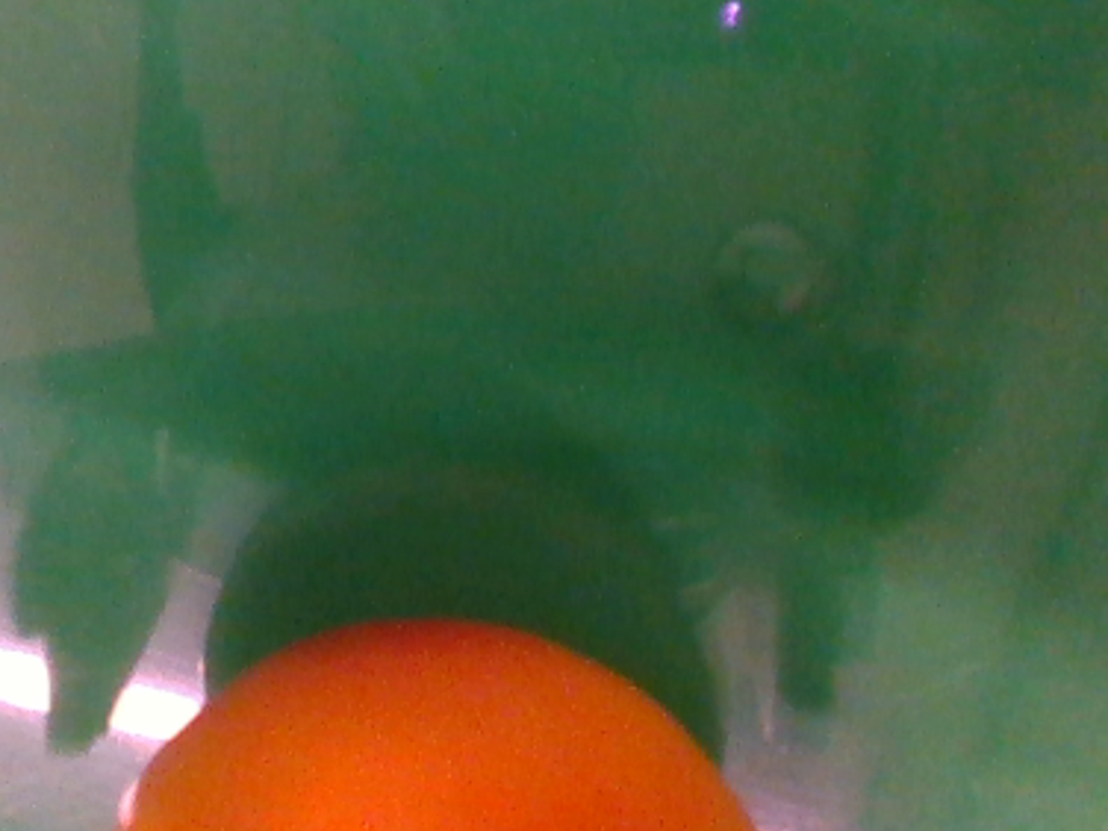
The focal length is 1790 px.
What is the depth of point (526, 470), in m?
0.171
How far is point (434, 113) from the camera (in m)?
0.165
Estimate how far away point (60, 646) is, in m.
0.176
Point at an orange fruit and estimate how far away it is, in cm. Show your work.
Location: (414, 803)
Endpoints: (137, 801), (735, 801)
Apparent span = 735 − 137 = 598 px
Real span ≈ 4.8 cm
Distance = focal length × real span ÷ apparent span = 1790 × 4.8 ÷ 598 = 14.4 cm
